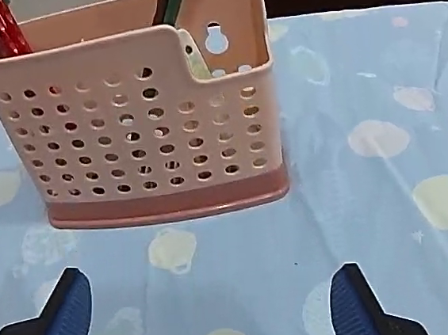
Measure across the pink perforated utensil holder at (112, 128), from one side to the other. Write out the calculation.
True size ≈ 15.9 cm
Opposite edges: (111, 0), (156, 222)
Size in the image = √((156 - 111)² + (222 - 0)²) = 227 px
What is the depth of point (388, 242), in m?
0.29
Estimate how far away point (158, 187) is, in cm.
33.5
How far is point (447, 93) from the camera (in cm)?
39.1
